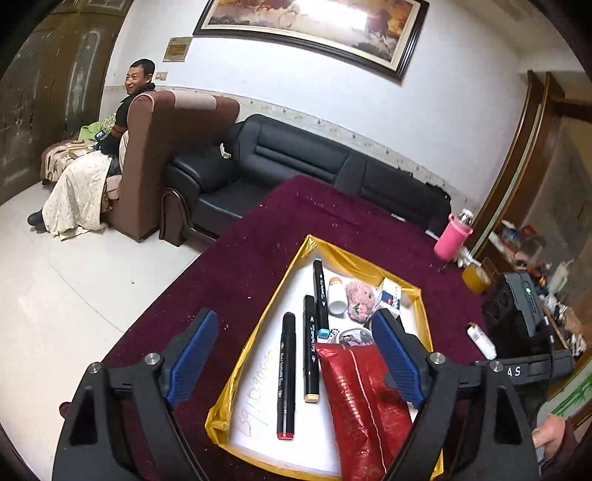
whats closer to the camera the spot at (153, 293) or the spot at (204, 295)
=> The spot at (204, 295) is nearer the lens.
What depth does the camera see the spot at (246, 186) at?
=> Estimated at 1471 mm.
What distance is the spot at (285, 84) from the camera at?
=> About 1487 mm.
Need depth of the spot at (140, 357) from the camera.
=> I'd say 158 mm.
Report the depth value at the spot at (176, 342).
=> Roughly 80 mm from the viewpoint.
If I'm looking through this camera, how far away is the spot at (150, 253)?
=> 1226 mm, roughly.
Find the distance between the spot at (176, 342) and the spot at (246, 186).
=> 1490 mm or so.
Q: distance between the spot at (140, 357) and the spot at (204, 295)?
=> My estimate is 111 mm.
